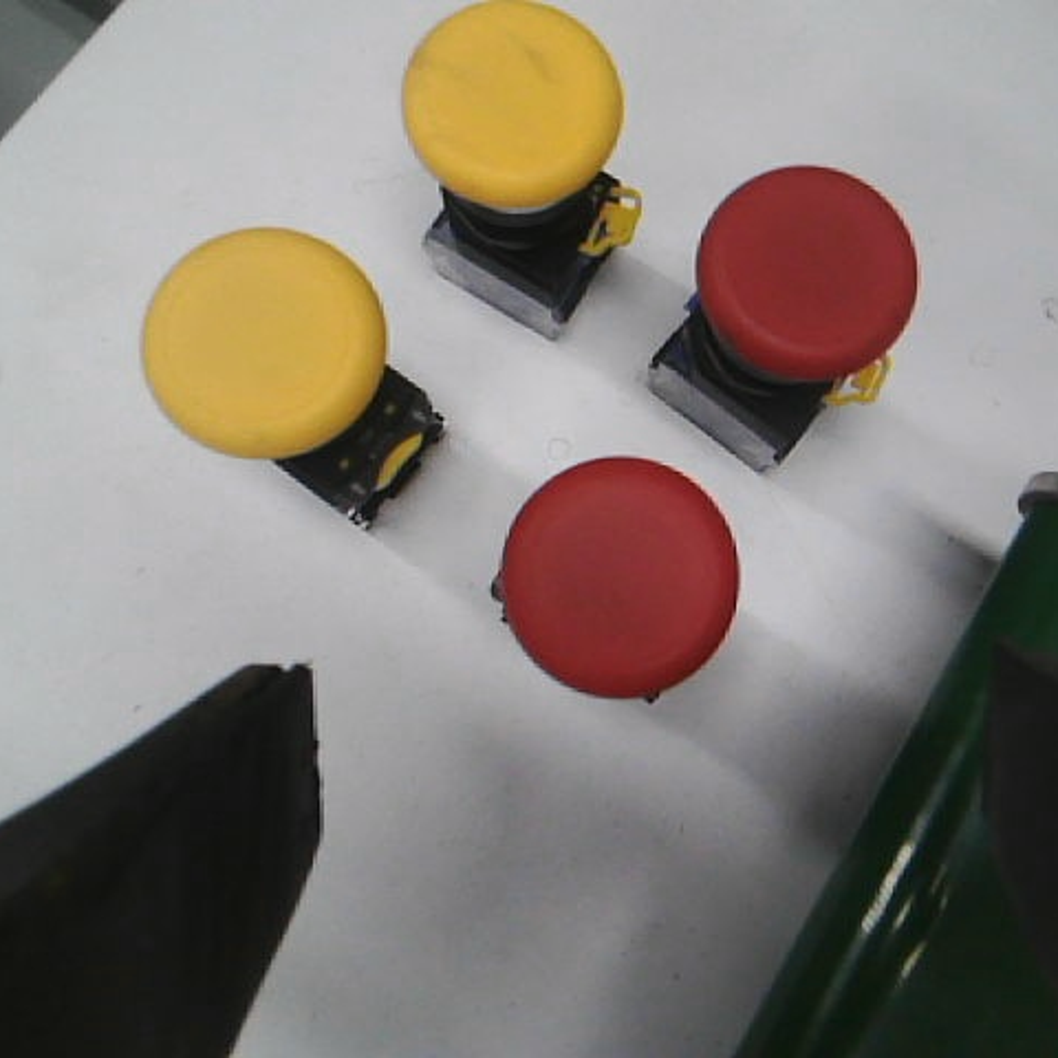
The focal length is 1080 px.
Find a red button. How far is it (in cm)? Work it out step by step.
Pixel: (620, 574)
Endpoints: (501, 578), (737, 578)
Size in the image = 737 - 501 = 236 px
Real size: about 3.7 cm
Distance from the camera = focal length * real size / size in the image = 1080 * 3.7 / 236 = 16.9 cm
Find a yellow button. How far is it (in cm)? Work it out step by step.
Pixel: (512, 98)
Endpoints: (404, 104), (622, 104)
Size in the image = 622 - 404 = 218 px
Real size: about 3.7 cm
Distance from the camera = focal length * real size / size in the image = 1080 * 3.7 / 218 = 18.3 cm
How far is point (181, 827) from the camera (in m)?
0.08
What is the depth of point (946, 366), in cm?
26.2
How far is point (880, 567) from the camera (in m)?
0.25
